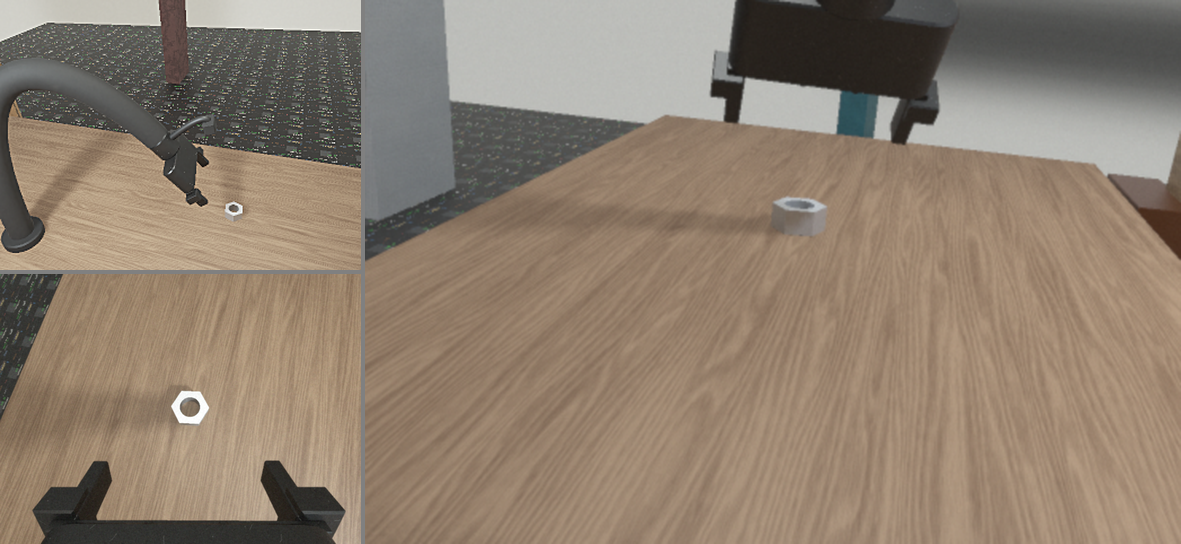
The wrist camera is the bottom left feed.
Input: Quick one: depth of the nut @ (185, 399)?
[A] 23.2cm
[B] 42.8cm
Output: A
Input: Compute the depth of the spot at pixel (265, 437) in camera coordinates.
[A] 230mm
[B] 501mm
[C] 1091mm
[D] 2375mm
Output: A
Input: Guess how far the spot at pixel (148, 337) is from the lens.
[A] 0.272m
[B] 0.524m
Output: A
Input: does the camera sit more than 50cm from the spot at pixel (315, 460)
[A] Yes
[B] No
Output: B
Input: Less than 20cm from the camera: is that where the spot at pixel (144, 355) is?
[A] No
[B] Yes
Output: A
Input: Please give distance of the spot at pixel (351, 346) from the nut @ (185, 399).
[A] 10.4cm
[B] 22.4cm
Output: B
